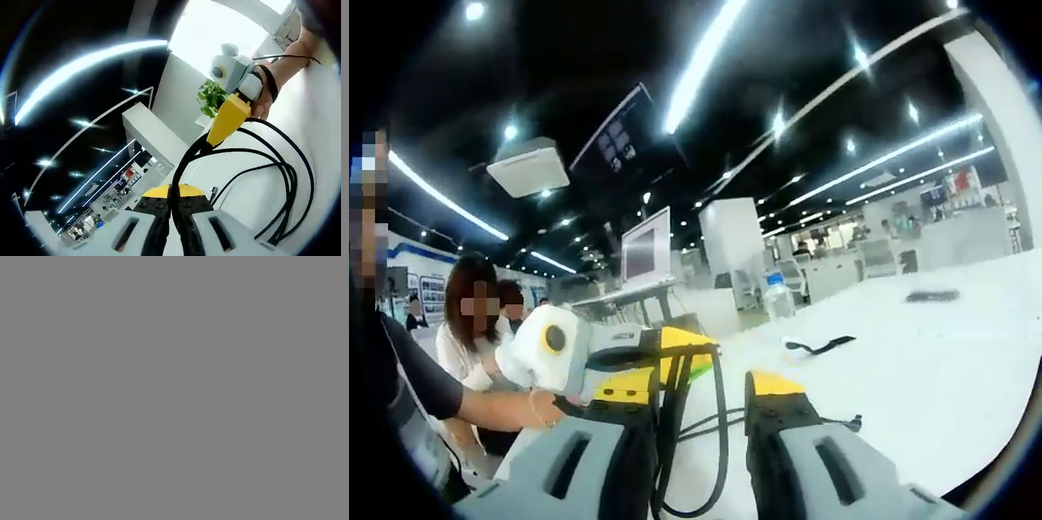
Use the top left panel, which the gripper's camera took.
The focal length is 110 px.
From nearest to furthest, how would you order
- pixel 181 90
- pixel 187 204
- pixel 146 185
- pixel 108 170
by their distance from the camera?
pixel 187 204 → pixel 146 185 → pixel 181 90 → pixel 108 170

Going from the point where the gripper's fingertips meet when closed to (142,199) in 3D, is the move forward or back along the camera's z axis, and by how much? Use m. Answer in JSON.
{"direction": "back", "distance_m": 0.052}

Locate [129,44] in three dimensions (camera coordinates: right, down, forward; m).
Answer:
(-0.796, -1.517, 1.455)

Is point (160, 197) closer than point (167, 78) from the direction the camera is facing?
Yes

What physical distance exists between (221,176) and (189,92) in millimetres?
2864

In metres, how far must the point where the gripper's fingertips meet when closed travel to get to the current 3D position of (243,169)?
0.166

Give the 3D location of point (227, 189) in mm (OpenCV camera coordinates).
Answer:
(109, 123, 190)

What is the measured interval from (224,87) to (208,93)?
768 millimetres

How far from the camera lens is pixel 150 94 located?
143.66 inches

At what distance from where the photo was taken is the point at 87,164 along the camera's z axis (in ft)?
10.801

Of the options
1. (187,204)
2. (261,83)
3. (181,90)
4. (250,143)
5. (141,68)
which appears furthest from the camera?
(181,90)

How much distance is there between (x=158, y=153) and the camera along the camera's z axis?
280.1 cm

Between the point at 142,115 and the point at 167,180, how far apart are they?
2579 millimetres

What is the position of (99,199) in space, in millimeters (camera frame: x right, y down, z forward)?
(-3493, 3236, 3649)

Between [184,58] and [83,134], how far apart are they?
339.7cm

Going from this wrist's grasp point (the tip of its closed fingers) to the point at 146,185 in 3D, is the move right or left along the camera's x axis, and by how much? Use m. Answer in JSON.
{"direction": "left", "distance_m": 0.263}

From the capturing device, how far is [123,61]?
1.922 m

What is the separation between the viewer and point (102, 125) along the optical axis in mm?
2917

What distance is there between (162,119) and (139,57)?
2589 millimetres

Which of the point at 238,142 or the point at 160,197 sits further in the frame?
the point at 238,142

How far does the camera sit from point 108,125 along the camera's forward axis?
10.276 feet

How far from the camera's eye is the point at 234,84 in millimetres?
162

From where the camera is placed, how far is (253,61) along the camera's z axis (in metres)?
0.127

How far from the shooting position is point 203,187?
0.286 meters

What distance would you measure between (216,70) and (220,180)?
24.3 cm

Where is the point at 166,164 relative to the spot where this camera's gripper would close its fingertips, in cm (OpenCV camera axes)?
(-7.9, 29.6, 98.7)
